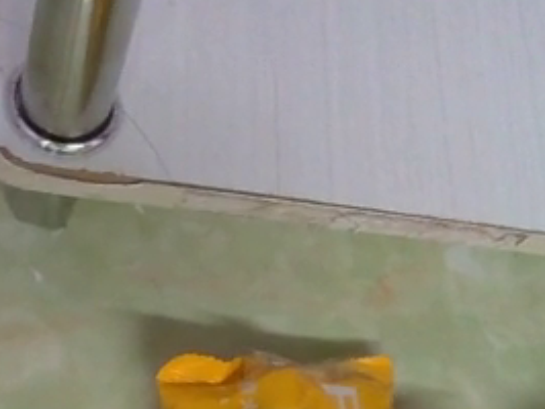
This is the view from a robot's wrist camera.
Comparing the surface at (314, 320) and the surface at (212, 168), the smaller distance from the camera belongs to the surface at (212, 168).
The straight-line distance between the surface at (193, 264) and the surface at (212, 168) is 0.067 m.
Of the two, the surface at (193, 264) and the surface at (154, 9), the farther is the surface at (193, 264).
The scene depth at the surface at (431, 201) is 0.255 m.
The estimated depth of the surface at (222, 156) from the camera is 0.233 m.
The distance from the camera to the surface at (304, 342) is 0.292 m.
The segment joining the surface at (314, 320) and the surface at (431, 201) has a length of 0.069 m.
